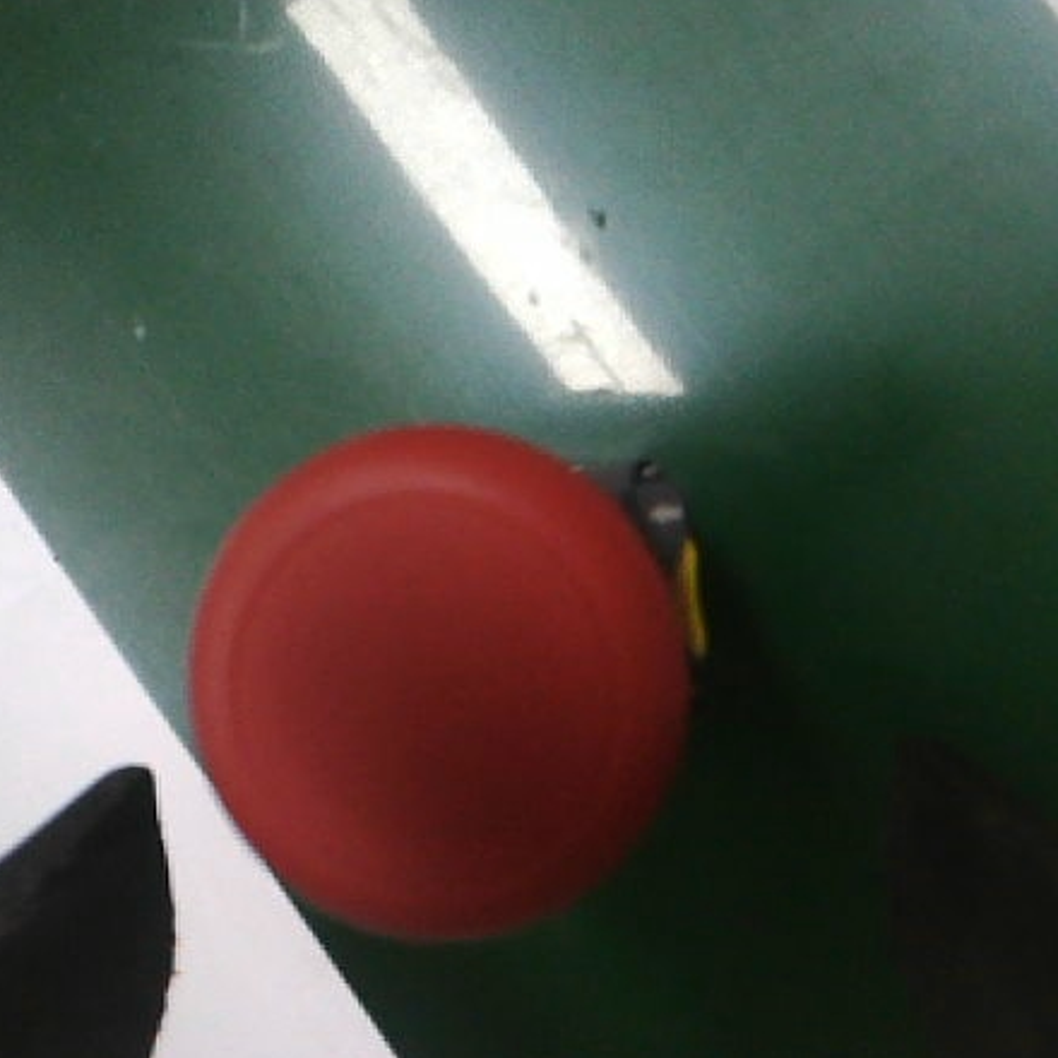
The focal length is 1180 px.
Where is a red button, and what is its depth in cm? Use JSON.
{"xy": [438, 664], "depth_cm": 9.4}
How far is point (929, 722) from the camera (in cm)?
15.3
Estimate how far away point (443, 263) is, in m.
0.16
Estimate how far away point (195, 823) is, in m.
0.24
